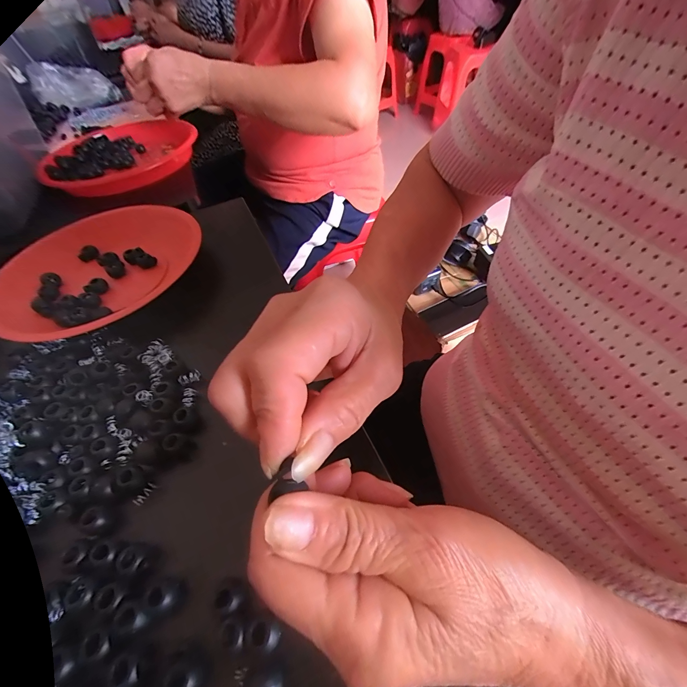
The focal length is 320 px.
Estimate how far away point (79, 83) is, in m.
0.785
